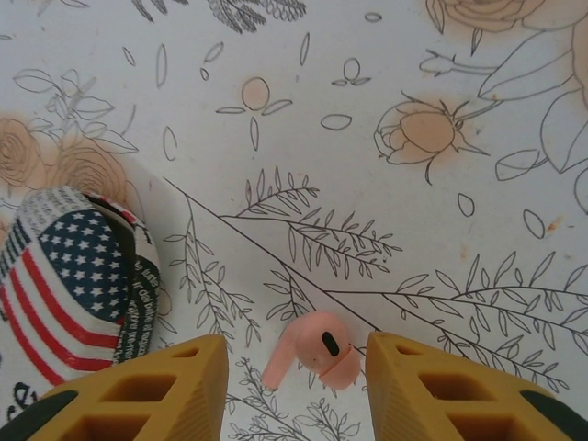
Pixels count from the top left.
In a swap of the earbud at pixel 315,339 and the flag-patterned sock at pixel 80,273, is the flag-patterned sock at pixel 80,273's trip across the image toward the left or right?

right

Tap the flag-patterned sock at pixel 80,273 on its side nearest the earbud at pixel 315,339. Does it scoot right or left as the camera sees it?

left

